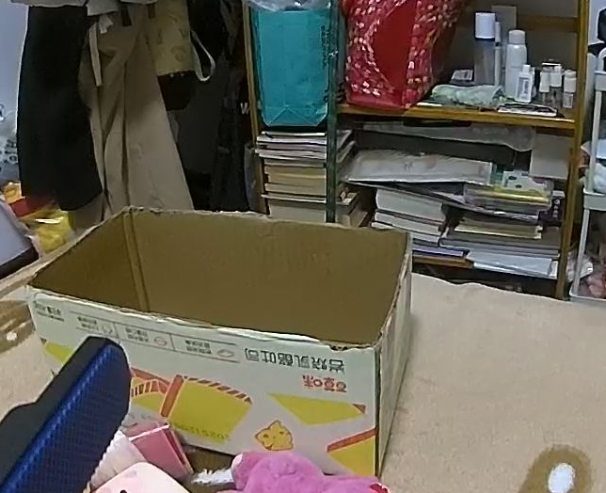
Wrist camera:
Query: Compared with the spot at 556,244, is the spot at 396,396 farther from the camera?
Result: no
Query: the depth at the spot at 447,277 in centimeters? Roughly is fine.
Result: about 123cm
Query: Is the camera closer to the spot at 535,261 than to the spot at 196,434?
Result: no
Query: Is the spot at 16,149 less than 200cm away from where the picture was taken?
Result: yes
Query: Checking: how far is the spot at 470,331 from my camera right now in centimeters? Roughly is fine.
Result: about 49cm
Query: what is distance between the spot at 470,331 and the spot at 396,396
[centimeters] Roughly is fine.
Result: about 12cm
